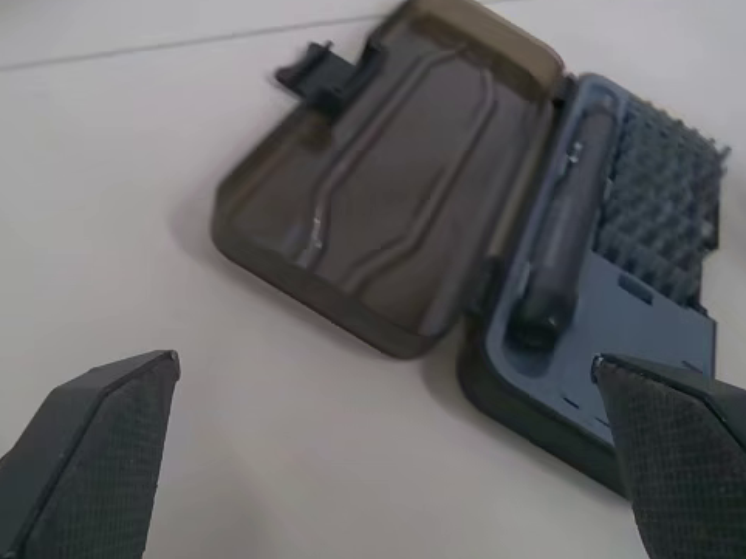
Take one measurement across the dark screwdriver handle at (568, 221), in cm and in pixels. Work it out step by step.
Real size ≈ 1.6 cm
Endpoints: (547, 215), (591, 228)
Size in the image = √((591 − 547)² + (228 − 215)²) = 46 px
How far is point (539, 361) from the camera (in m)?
0.185
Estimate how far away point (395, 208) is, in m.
0.208
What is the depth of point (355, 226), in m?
0.197
